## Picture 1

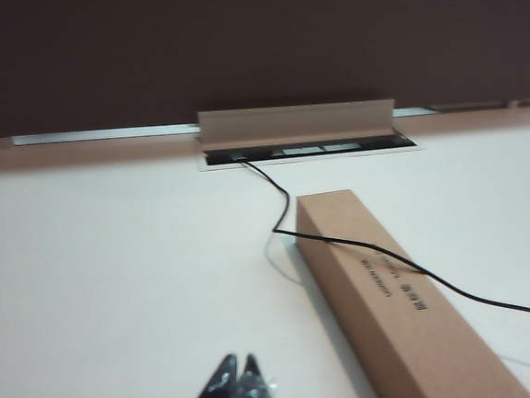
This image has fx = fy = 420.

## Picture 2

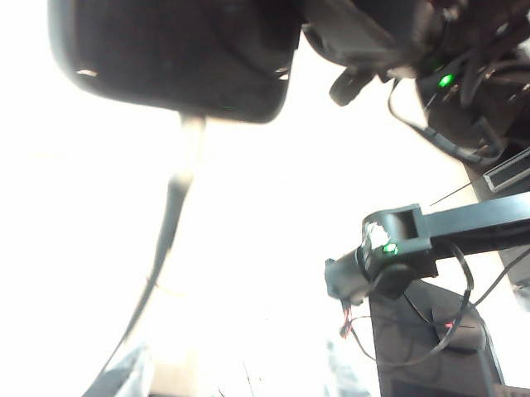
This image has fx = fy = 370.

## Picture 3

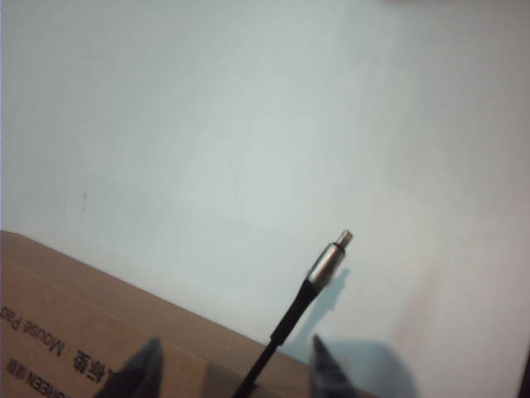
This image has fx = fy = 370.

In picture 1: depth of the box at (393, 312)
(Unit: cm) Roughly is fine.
31
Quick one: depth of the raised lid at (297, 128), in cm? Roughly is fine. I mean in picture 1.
78
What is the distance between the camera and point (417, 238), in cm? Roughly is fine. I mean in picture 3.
20
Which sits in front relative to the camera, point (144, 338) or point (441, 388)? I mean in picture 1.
point (441, 388)
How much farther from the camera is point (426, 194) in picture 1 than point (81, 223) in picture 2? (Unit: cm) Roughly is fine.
26
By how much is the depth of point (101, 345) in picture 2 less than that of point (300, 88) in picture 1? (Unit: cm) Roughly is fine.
48
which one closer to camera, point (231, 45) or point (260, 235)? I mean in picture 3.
point (260, 235)
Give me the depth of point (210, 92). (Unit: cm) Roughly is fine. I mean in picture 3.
28
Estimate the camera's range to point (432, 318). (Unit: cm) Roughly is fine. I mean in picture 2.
59
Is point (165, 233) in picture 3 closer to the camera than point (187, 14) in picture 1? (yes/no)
yes
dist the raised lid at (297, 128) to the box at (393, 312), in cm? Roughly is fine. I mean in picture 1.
52
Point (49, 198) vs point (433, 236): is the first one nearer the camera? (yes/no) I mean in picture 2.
yes
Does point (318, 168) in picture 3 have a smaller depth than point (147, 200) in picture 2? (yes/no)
yes
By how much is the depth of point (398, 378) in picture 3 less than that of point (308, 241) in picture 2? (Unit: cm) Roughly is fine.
33
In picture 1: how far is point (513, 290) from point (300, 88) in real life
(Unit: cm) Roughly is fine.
50
